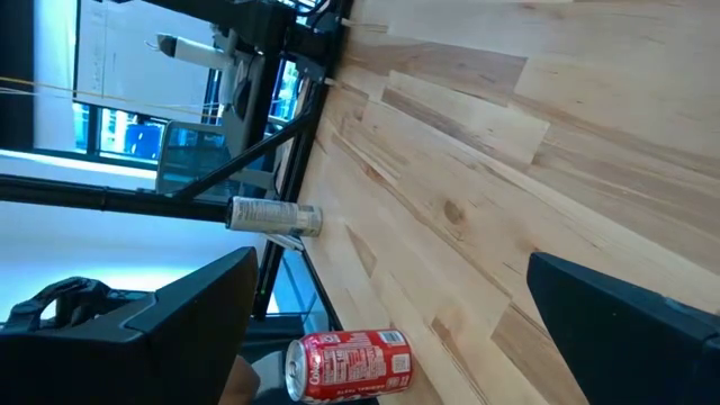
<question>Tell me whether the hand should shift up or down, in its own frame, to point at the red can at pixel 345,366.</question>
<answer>Move the gripper down.</answer>
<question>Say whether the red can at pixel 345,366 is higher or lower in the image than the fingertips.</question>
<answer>The red can at pixel 345,366 is lower in the image.</answer>
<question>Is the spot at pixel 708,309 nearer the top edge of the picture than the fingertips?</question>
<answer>No.</answer>
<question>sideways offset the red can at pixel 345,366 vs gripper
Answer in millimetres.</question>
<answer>About 30 millimetres to the left.</answer>
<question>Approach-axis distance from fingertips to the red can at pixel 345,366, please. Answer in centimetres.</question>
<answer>Around 17.4 centimetres to go.</answer>
